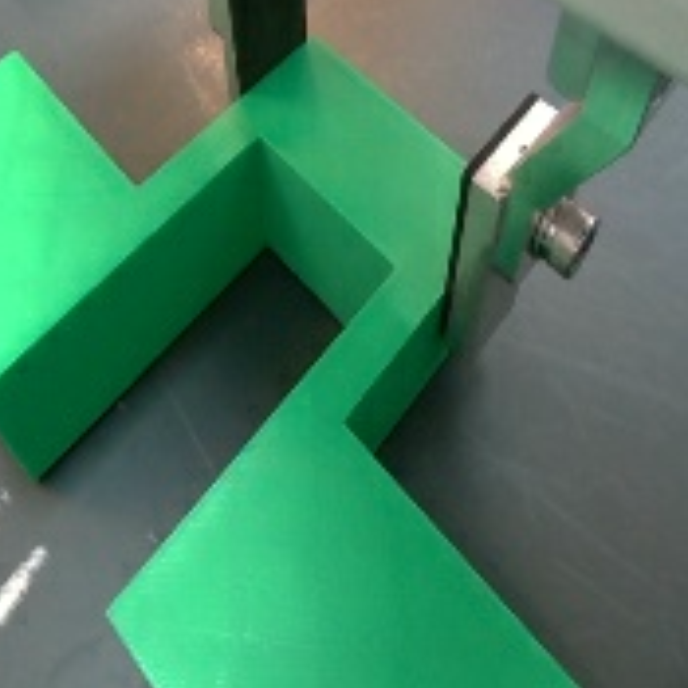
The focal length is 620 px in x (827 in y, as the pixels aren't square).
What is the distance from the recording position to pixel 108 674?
122 millimetres

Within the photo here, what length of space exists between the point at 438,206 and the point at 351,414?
0.154ft

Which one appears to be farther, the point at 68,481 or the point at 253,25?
the point at 253,25

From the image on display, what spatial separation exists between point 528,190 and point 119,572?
0.334ft

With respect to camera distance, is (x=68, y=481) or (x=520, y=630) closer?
(x=520, y=630)

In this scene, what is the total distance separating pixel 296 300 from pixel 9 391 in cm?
6.9

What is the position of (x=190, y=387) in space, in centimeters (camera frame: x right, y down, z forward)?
(-3.7, 0.8, 14.9)

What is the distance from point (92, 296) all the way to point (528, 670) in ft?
0.35

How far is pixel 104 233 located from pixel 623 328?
0.13 m

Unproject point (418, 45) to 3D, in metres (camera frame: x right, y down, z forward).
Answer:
(0.025, -0.074, 0.202)

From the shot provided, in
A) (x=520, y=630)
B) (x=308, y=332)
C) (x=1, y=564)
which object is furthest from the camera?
(x=308, y=332)

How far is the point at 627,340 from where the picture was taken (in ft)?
0.52

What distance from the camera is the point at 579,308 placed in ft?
0.53

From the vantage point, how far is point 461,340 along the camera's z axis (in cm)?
14.3

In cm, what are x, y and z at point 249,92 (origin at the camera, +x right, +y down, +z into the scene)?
(-2.5, -5.1, 16.4)

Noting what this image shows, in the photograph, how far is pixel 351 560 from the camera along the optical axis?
11.3 centimetres

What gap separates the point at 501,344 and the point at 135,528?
94 mm

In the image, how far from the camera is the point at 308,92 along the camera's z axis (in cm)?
16.3

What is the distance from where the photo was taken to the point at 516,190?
114 mm

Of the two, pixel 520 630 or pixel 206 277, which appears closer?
pixel 520 630

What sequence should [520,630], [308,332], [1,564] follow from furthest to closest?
1. [308,332]
2. [1,564]
3. [520,630]

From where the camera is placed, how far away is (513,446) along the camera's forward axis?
14.6cm

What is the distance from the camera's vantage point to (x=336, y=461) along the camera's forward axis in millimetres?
121
